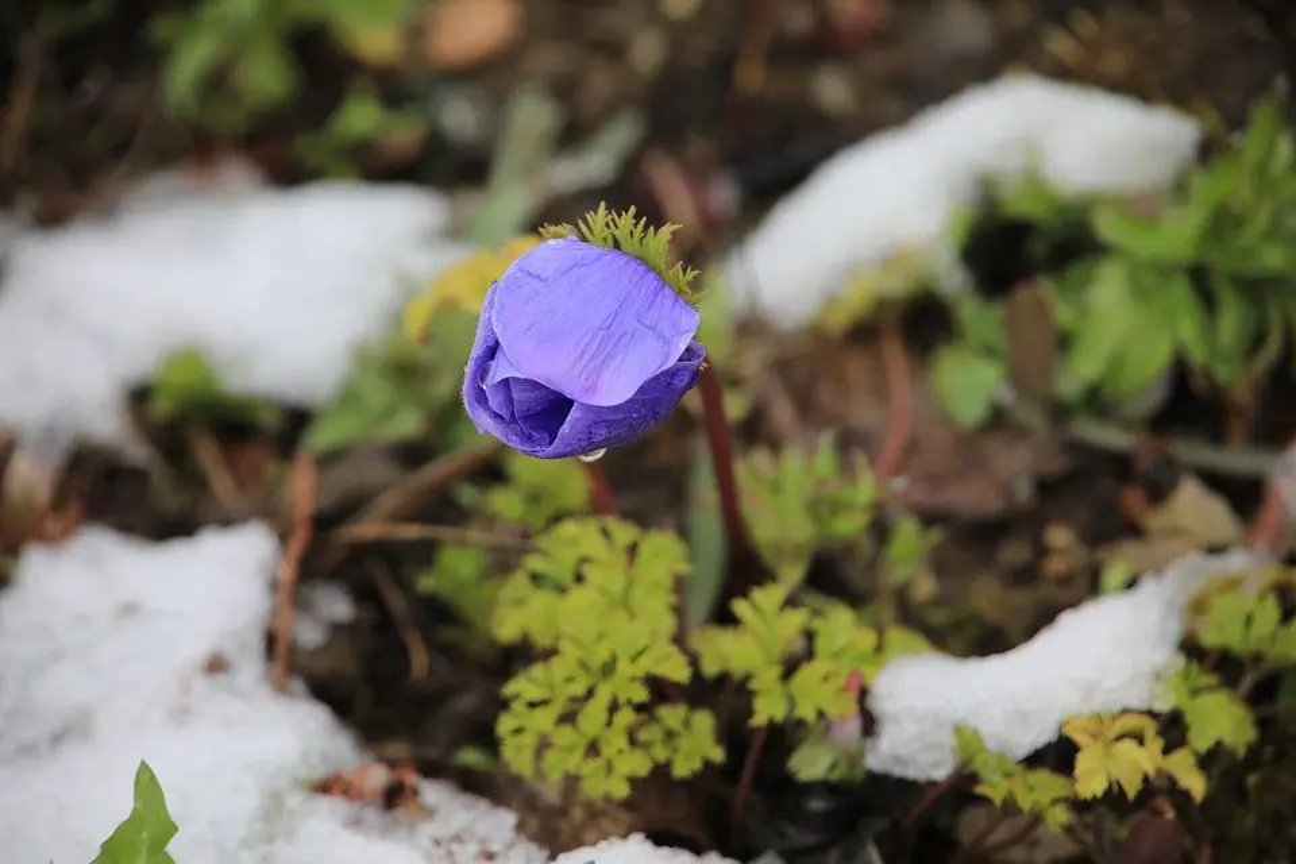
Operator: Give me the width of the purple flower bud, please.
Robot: ~4.0 cm
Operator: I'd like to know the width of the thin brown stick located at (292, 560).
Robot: ~0.4 cm
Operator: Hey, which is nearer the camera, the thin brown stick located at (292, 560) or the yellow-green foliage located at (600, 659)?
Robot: the yellow-green foliage
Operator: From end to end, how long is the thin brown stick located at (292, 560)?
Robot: ~5.2 cm
